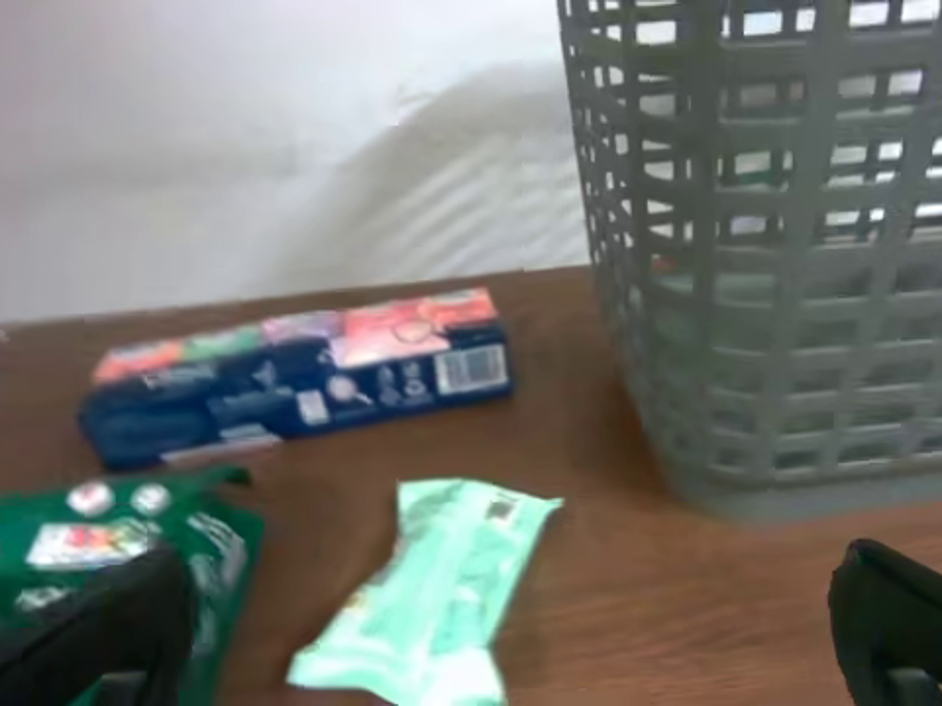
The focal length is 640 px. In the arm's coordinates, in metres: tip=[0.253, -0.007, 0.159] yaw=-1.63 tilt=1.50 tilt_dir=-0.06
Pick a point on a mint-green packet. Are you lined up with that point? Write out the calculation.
Mint-green packet: at (436, 589)
Where the gripper would land if it went straight down: below the picture
Error right in the picture ≈ -0.046 m
Error up in the picture ≈ 0.114 m
Picture right, in the arm's axes = (cos(yaw), sin(yaw)) = (cos(-1.63), sin(-1.63)) = (-0.059, -0.998)
Picture up, in the arm's axes = (-sin(yaw), cos(yaw)) = (0.998, -0.059)
Move = error right × picture right + error up × picture up = -0.046 × (-0.059, -0.998) + 0.114 × (0.998, -0.059) = (0.116, 0.039) m
Goal = tip + move = (0.253, -0.007) + (0.116, 0.039) = (0.369, 0.032) m
Distance to move = √(0.116² + 0.039²) = 0.122 m
Lined up (within 0.02 m)? 0.122 ≥ 0.02, so no
